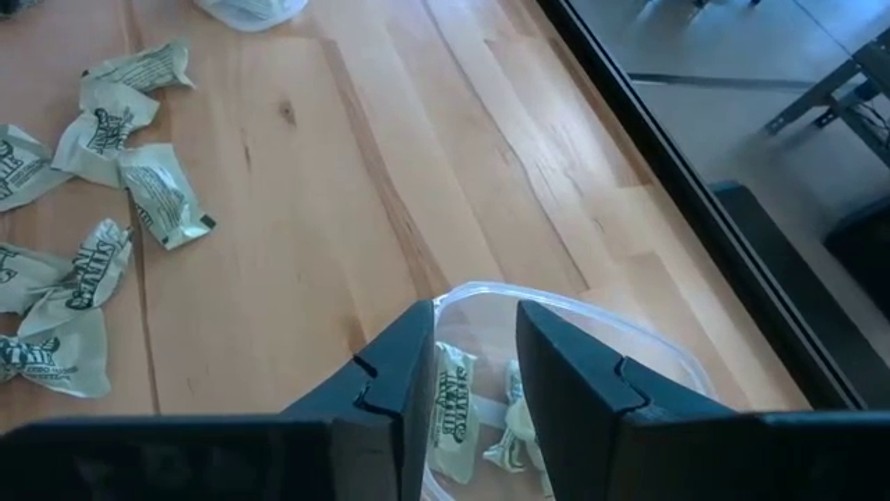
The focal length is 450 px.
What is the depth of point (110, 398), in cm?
16.7
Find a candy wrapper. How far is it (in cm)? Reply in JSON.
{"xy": [78, 294], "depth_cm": 17.3}
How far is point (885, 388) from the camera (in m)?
1.663
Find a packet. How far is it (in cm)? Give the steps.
Position in the image: (174, 217)
Edges: (137, 208), (187, 180)
Apparent size = √((187 - 137)² + (208 - 180)²) = 57 px
Real size ≈ 2.5 cm
Depth = focal length × real size / apparent size = 450 × 2.5 / 57 = 19.7 cm
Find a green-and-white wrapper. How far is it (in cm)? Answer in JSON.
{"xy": [149, 70], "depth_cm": 23.1}
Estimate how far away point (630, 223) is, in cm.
32.4
